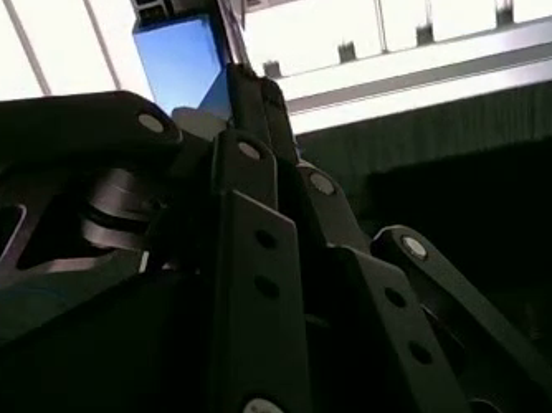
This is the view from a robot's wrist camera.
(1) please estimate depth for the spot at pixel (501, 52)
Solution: 34.8 centimeters
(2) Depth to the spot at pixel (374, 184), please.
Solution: 139.5 centimeters
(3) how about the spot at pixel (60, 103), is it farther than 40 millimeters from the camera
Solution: yes
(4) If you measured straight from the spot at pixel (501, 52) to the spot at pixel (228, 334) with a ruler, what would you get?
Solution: 31.5 centimeters
